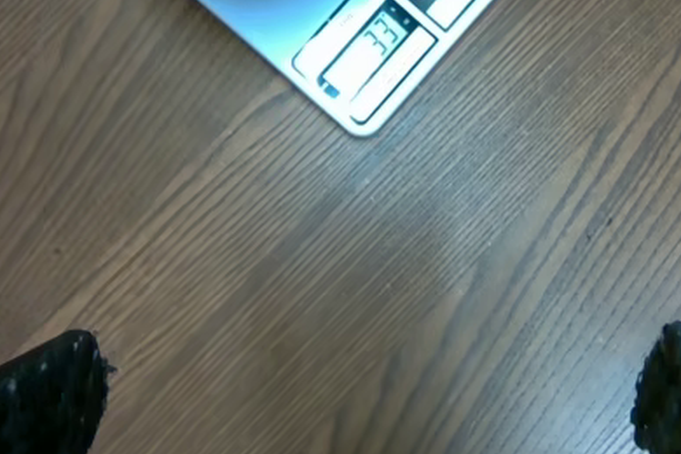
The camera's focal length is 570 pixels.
[request] From the fingertips, how far forward (along the gripper axis) is the white scale at x=353, y=25? Tell me briefly.
[reply] Close to 25.4 centimeters.
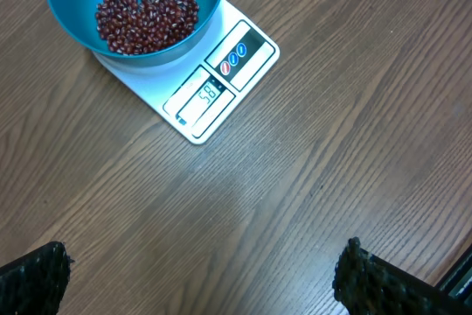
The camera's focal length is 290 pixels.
[request] From the fingertips, how far forward (along the gripper axis) is the blue bowl at x=80, y=20? Tell me briefly.
[reply] Close to 24.9 centimeters.
